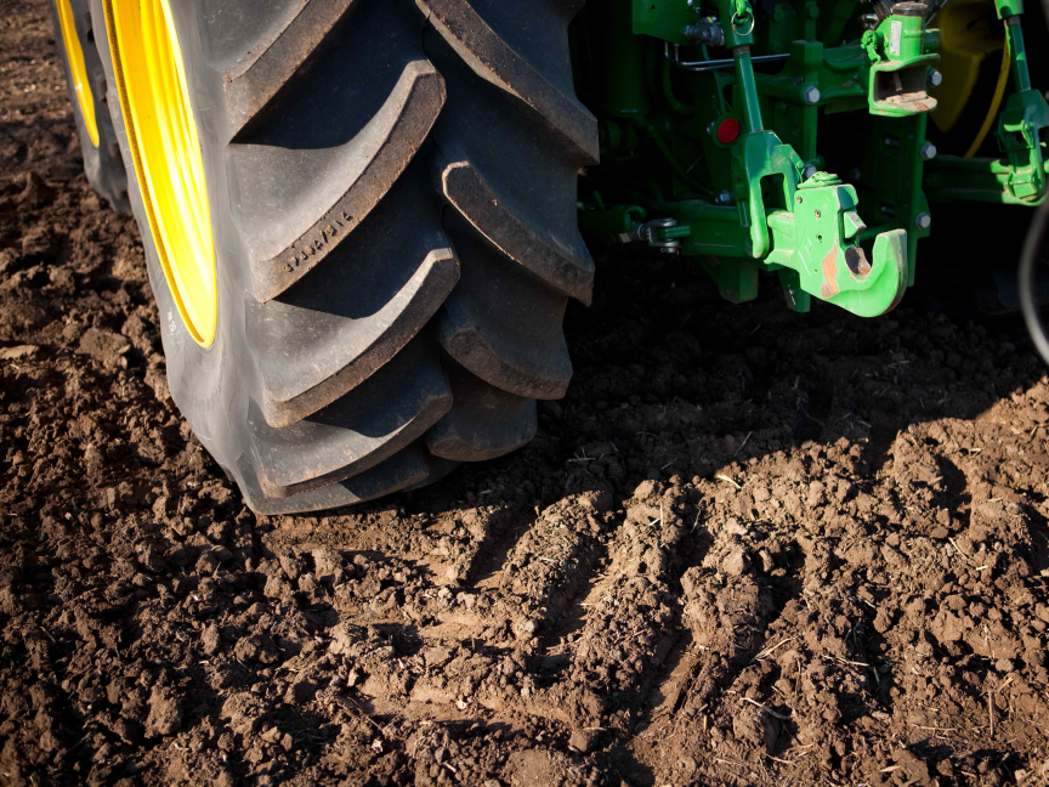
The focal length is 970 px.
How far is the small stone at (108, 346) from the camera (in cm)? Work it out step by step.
Edges: (79, 341), (128, 360)
Real size ≈ 16.0 cm
Apparent size = √((128 - 79)² + (360 - 341)²) = 53 px
Distance = focal length × real size / apparent size = 970 × 16.0 / 53 = 292.8 cm
